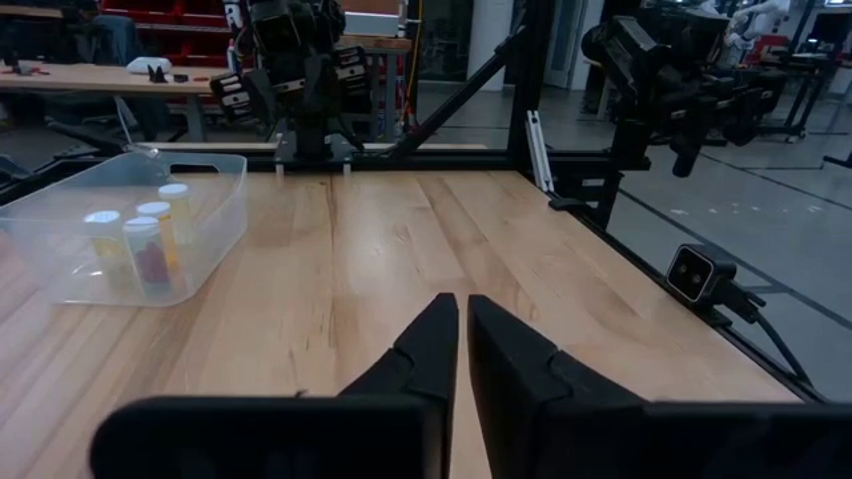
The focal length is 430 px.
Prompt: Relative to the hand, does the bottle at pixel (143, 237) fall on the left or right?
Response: left

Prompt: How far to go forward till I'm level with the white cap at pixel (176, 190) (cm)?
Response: 32.7

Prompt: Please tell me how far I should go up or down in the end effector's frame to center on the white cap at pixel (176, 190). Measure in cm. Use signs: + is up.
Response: -4.2

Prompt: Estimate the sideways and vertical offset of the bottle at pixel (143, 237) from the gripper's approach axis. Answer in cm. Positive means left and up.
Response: [+24.8, -6.1]

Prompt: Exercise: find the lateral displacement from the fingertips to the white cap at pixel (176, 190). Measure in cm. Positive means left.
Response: +26.7

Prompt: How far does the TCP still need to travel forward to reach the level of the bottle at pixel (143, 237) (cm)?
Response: 23.7

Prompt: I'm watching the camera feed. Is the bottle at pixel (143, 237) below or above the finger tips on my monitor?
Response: above

